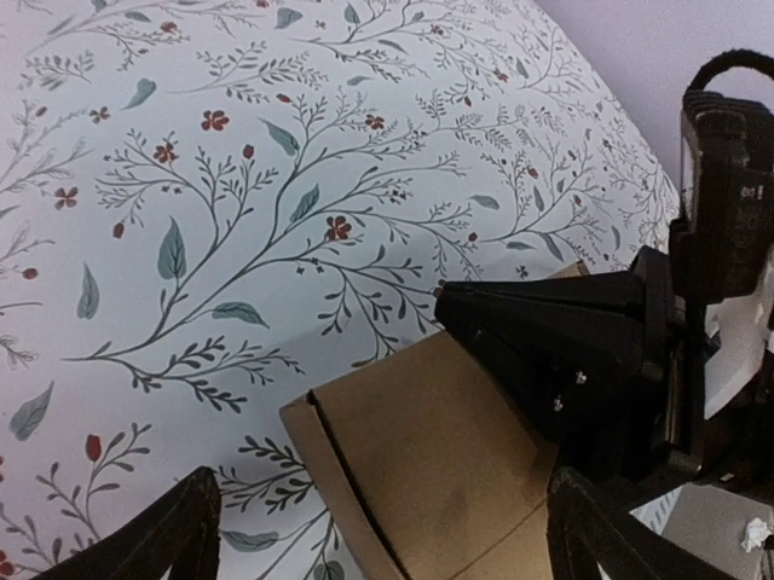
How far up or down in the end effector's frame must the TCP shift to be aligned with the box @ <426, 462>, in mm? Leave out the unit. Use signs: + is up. -33
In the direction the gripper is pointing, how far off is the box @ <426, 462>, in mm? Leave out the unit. 40
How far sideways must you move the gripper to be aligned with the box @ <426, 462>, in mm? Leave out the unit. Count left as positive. -16
